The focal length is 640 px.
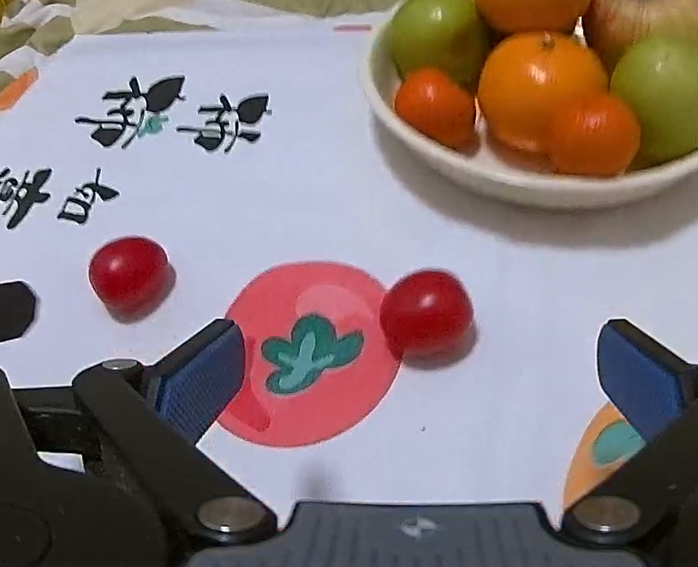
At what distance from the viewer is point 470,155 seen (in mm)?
292

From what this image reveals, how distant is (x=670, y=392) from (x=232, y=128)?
0.945 ft

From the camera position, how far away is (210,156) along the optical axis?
1.072ft

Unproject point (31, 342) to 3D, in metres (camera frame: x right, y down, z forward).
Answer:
(-0.144, 0.031, 0.264)

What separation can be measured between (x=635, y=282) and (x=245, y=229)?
6.79 inches

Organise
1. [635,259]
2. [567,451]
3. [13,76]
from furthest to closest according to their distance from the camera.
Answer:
[13,76], [635,259], [567,451]

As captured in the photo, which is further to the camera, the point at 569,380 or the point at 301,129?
the point at 301,129

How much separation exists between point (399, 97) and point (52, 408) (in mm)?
228

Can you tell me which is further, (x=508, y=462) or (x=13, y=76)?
(x=13, y=76)

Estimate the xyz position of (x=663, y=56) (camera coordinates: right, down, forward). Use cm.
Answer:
(13.0, -9.2, 23.0)

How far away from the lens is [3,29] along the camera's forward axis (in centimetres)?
84.0

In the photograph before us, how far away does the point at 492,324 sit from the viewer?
0.241 meters

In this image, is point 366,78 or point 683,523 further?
point 366,78

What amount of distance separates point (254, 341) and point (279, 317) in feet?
0.047

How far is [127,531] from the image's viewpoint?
2.27 inches

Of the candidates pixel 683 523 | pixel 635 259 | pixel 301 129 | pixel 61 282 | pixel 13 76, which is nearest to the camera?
pixel 683 523

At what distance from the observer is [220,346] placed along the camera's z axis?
0.122 metres

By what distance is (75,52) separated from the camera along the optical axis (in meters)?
0.425

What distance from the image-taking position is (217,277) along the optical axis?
10.81 inches

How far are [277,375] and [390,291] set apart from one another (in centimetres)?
5.4

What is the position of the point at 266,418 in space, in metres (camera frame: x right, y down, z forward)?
(-0.030, 0.050, 0.230)

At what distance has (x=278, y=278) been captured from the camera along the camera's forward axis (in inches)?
10.62

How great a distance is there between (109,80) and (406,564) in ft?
1.336
